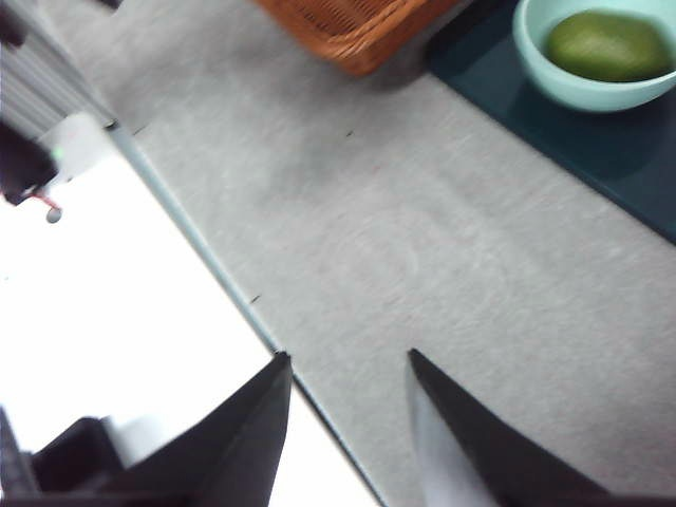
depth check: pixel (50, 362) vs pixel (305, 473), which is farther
pixel (50, 362)
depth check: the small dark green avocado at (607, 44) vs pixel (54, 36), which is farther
pixel (54, 36)
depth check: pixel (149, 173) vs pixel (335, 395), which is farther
pixel (149, 173)
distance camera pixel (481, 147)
36.4 centimetres
